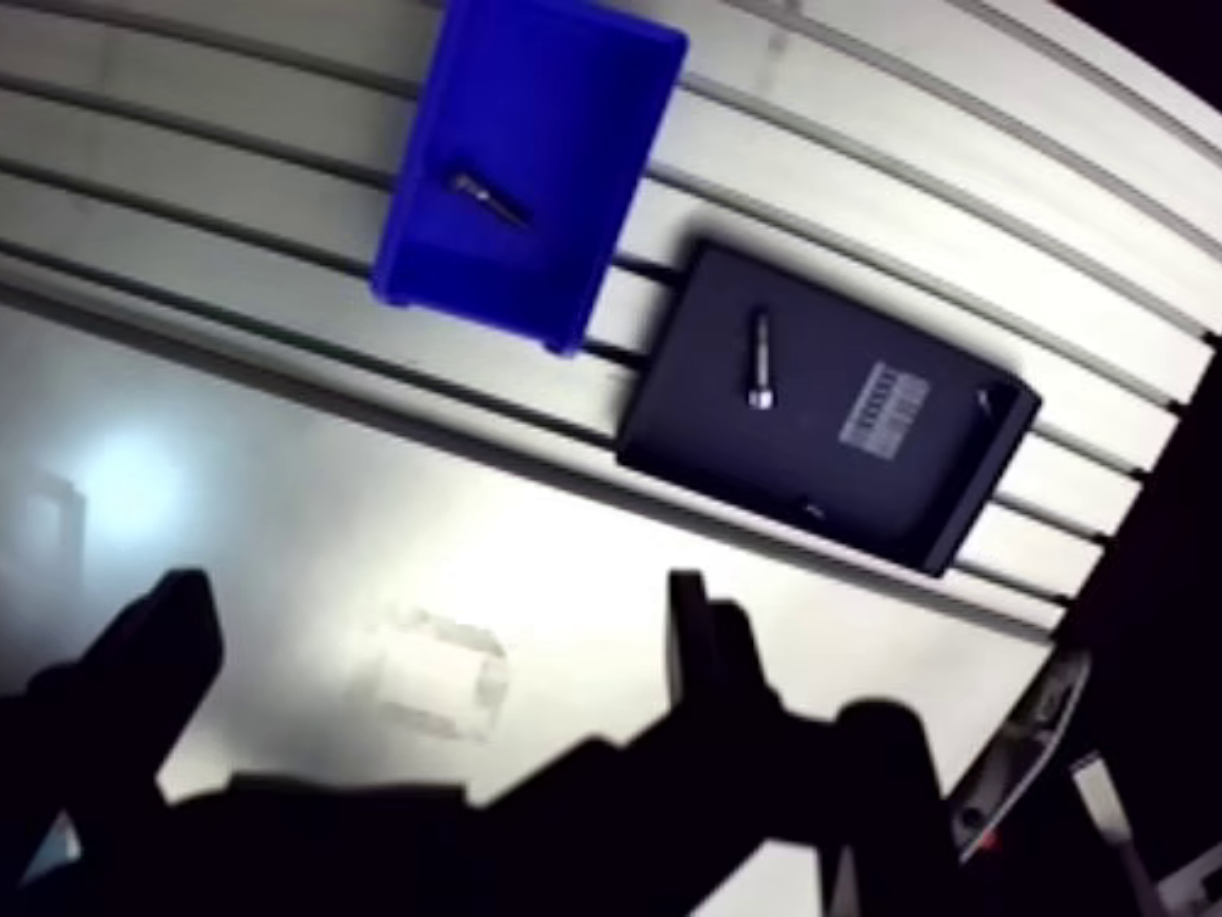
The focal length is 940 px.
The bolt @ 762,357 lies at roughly 48.4 centimeters from the camera.
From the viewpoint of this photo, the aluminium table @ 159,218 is 46.7 centimeters away.
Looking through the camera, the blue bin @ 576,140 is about 44.9 centimeters away.
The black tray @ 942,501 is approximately 13.1 centimeters in width.
